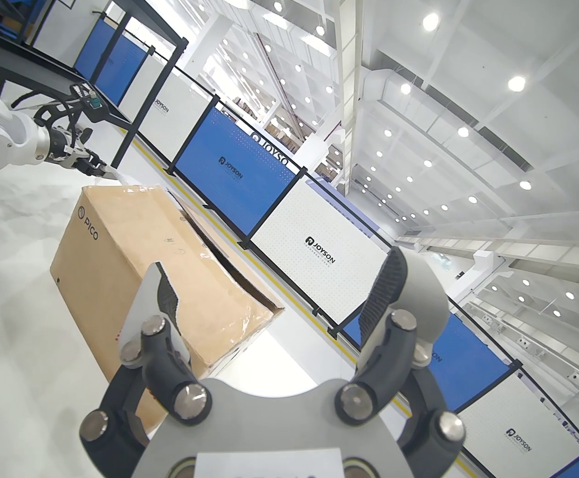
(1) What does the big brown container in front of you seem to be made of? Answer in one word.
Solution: Cardboard
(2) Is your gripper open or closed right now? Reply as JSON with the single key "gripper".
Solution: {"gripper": "open"}
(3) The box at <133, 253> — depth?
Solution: about 26.8 cm
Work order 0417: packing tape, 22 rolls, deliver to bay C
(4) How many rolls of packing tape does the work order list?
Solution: 22 rolls
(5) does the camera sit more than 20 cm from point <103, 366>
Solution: yes
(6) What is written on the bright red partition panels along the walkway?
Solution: The partition panels are blue and white rather than red, and they read JOYSON.
